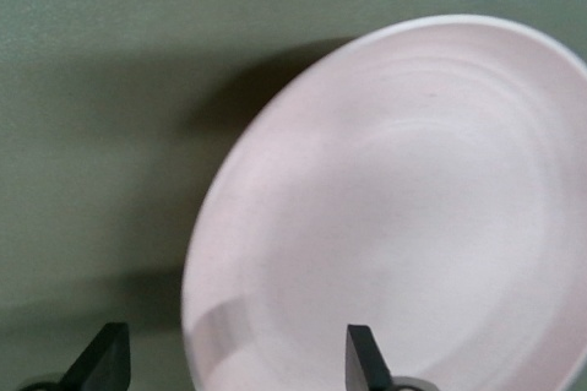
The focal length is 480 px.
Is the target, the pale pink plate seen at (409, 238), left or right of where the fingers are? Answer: right
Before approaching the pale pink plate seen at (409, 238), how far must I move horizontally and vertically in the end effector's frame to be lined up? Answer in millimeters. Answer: right by 73, up by 34
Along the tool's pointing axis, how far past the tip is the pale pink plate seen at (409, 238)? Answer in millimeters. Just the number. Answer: 45
